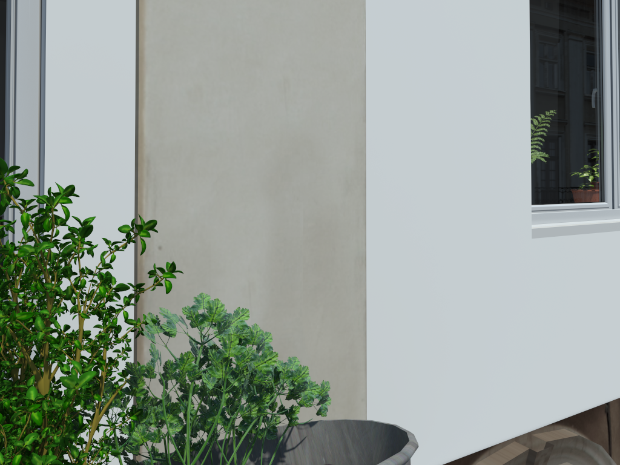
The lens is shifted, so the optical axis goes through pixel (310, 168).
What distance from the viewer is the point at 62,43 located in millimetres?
1213

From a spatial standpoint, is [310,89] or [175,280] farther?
[310,89]

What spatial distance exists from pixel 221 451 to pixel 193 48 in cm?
106

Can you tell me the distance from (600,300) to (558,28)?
1203 mm

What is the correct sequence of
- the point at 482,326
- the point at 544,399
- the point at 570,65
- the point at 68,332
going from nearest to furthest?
the point at 68,332
the point at 482,326
the point at 544,399
the point at 570,65

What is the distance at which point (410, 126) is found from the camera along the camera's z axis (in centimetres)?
175

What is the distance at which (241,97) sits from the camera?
4.40 ft

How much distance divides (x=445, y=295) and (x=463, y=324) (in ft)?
0.45

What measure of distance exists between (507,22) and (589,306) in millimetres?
1227

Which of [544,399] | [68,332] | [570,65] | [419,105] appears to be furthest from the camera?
[570,65]

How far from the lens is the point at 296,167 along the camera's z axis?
55.8 inches

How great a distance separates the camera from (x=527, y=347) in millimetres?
2029

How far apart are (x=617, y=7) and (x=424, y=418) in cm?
217

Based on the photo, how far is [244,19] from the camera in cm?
135

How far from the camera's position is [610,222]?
2.36 meters

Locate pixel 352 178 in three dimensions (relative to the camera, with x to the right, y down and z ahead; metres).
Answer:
(0.12, 0.03, 1.51)

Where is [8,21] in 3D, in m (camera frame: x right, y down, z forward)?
(-1.00, -0.49, 1.76)

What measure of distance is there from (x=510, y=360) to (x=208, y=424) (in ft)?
6.13

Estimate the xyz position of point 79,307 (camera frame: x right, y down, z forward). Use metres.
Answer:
(-0.14, 0.08, 0.32)

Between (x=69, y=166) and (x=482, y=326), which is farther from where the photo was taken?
(x=482, y=326)

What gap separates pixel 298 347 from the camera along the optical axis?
1409 mm

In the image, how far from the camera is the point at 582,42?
2.48 meters
